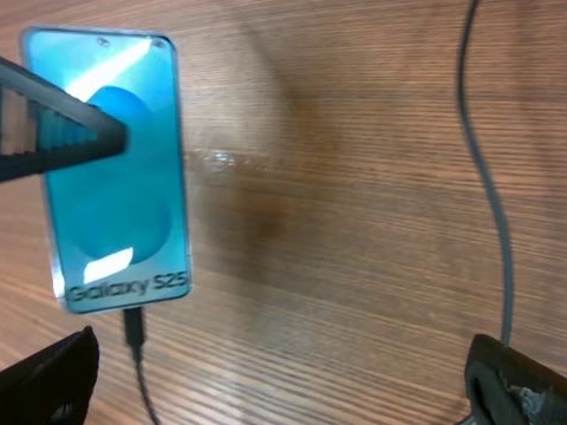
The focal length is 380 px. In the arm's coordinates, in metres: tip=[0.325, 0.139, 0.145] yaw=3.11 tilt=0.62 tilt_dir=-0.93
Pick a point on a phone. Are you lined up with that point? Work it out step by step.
Phone: at (122, 177)
Spot straight below the gripper: (385, 278)
Offset right in the picture: about -0.115 m
Offset up in the picture: about 0.056 m
Picture right, in the arm's axes = (cos(yaw), sin(yaw)) = (cos(3.11), sin(3.11)) = (-1.000, 0.032)
Picture up, in the arm's axes = (-sin(yaw), cos(yaw)) = (-0.032, -1.000)
Move = offset right * picture right + offset up * picture up = -0.115 * (-1.000, 0.032) + 0.056 * (-0.032, -1.000) = (0.113, -0.060) m
Target = tip + move = (0.325, 0.139) + (0.113, -0.060) = (0.438, 0.079) m
Distance to move = sqrt(0.113^2 + (-0.060)^2) = 0.128 m
Lined up (within 0.02 m)? 0.128 >= 0.02, so no
